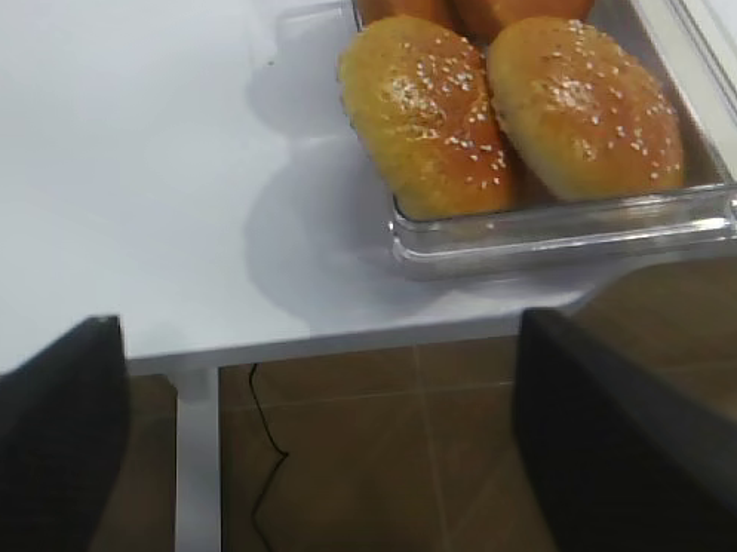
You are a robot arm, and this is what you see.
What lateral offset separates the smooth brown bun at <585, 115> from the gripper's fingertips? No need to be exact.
Measured left/right from the fingertips, the smooth brown bun at <585, 115> sits 10 centimeters to the right.
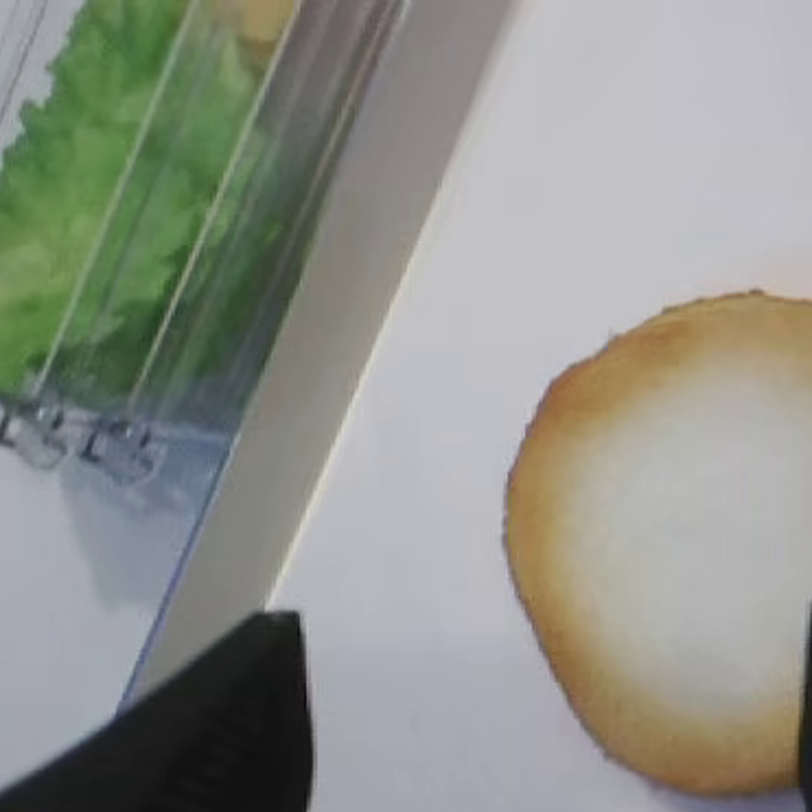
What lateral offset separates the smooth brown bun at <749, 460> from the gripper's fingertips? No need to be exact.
Measured left/right from the fingertips, the smooth brown bun at <749, 460> sits 4 centimeters to the right.
